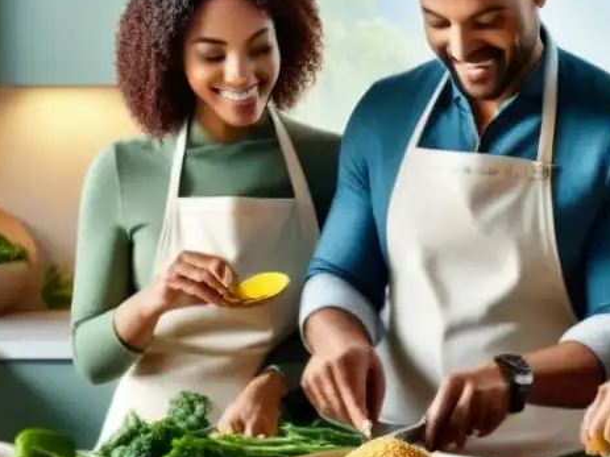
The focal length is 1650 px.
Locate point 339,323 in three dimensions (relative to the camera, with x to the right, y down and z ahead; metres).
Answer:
(0.05, 0.15, 2.64)

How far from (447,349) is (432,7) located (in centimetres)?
58

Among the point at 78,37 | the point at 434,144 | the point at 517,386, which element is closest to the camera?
the point at 517,386

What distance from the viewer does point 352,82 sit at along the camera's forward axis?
4594mm

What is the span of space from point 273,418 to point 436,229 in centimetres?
41

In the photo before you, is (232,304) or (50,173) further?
(50,173)

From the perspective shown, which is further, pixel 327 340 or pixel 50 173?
pixel 50 173

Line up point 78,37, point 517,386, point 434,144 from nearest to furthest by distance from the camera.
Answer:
point 517,386 → point 434,144 → point 78,37

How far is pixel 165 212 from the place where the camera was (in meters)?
2.99

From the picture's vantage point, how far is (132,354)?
288cm

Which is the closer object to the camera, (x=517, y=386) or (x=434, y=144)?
(x=517, y=386)

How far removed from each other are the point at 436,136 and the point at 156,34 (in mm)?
519

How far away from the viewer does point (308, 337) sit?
8.74 feet

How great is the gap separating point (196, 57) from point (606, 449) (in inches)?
46.3

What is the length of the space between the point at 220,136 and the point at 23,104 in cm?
175

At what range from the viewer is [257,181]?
301cm

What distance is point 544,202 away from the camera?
2.66m

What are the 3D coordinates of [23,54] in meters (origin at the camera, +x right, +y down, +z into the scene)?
(-0.72, -0.44, 4.26)

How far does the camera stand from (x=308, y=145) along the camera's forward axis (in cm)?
308

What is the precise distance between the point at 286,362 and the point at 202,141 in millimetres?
435

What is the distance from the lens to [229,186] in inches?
118

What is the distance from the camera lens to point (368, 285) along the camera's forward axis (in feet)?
9.20

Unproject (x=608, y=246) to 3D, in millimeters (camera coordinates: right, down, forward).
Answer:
(488, 30, 2636)
